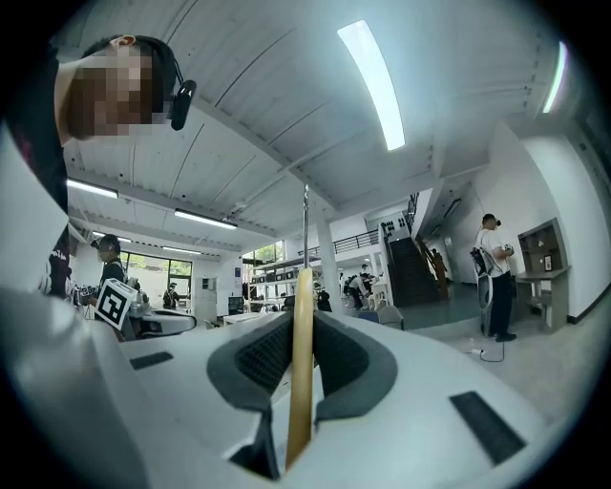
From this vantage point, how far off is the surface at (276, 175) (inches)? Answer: It's roughly 76.3 in from the lens.
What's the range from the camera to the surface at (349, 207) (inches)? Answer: It's 110.2 in away.
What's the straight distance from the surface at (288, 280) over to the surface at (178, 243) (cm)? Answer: Looks like 331.5 cm.
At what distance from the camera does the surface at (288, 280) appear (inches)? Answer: The depth is 112.3 in.
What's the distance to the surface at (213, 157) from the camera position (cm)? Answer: About 146.8 cm from the camera.
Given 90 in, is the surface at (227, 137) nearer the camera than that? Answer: yes
